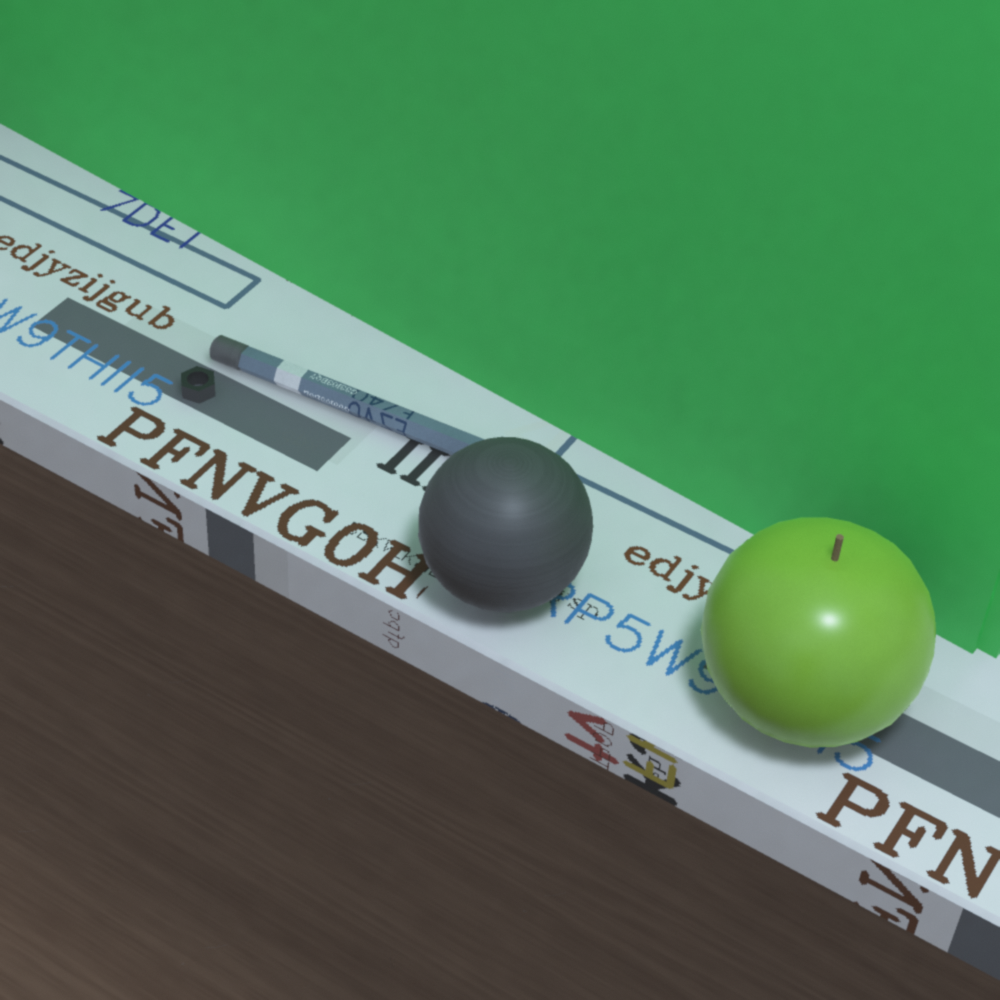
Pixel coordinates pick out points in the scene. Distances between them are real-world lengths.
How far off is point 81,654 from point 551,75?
959mm

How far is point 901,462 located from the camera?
0.73 m

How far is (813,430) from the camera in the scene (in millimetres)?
745

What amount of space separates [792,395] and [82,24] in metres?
0.34

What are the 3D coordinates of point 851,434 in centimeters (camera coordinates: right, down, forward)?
(12.1, -2.3, 73.5)

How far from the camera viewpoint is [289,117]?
0.82 meters

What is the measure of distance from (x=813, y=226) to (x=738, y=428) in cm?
10.0

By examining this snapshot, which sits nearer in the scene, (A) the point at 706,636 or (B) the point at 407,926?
(A) the point at 706,636

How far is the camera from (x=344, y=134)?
2.659 ft

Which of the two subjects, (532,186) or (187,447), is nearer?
(532,186)

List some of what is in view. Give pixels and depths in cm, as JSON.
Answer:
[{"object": "pencil", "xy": [340, 395], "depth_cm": 82.5}, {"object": "nut", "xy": [198, 378], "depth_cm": 83.6}]

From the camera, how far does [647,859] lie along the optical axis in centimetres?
148.5

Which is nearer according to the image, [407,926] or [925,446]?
[925,446]

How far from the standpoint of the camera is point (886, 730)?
0.73 meters

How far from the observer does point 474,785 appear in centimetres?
152.2

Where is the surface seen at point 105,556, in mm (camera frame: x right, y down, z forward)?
(-306, 44, 1659)

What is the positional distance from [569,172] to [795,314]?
9.6 centimetres

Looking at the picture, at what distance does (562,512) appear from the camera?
0.73 meters
